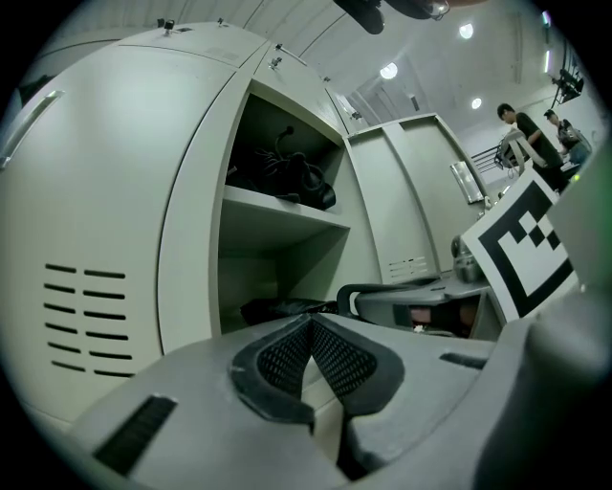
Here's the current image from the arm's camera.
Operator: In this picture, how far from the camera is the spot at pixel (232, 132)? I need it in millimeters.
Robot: approximately 128mm
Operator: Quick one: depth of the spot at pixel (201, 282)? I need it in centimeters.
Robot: approximately 8.0cm
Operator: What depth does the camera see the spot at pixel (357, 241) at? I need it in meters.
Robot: approximately 0.289m
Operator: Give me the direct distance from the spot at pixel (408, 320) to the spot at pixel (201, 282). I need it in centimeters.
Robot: approximately 15.8cm
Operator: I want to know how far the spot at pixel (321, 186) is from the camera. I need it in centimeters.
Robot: approximately 24.5cm
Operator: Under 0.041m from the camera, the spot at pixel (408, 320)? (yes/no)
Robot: no
